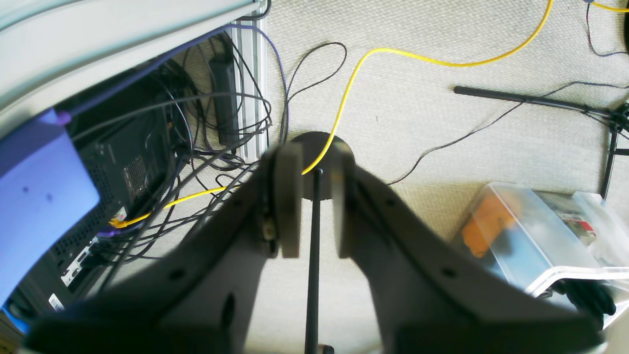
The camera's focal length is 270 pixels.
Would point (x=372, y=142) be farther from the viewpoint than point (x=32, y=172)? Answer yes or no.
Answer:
Yes.
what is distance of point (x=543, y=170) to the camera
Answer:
75.9 centimeters.
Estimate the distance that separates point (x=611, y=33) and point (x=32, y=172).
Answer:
89.8 centimeters.
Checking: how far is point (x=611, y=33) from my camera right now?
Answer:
54.3 centimeters.
